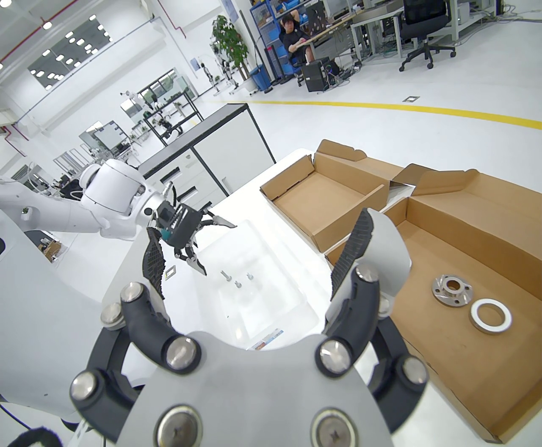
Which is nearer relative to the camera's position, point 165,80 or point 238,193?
point 238,193

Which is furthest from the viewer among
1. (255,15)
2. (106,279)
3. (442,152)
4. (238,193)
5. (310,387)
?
(255,15)

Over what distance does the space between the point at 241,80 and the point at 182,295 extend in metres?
5.58

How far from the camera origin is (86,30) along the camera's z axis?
4.08m

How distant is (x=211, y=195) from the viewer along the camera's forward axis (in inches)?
49.75

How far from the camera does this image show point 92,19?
401.2 cm

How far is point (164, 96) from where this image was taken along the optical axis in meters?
4.96

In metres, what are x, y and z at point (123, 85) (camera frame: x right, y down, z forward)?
(-3.248, -3.088, 4.696)

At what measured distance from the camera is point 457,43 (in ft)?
7.67

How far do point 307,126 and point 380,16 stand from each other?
2.02 m

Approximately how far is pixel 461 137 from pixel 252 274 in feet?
6.30

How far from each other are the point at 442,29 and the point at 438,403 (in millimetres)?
4139

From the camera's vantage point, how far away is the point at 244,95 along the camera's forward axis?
16.503 feet

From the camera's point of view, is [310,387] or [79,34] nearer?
[310,387]

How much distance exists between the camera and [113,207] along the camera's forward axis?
14.66 inches

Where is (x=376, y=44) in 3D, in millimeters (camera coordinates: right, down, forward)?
(2164, -3137, 3469)

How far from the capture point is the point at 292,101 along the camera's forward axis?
3.72 meters

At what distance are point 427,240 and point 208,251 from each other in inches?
24.32

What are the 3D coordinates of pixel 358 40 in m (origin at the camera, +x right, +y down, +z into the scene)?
(1.789, -3.134, 3.406)

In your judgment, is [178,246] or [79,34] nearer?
[178,246]

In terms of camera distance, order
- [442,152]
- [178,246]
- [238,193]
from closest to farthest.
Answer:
[178,246] → [238,193] → [442,152]

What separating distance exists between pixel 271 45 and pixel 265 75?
0.59 meters

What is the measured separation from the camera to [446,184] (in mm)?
435
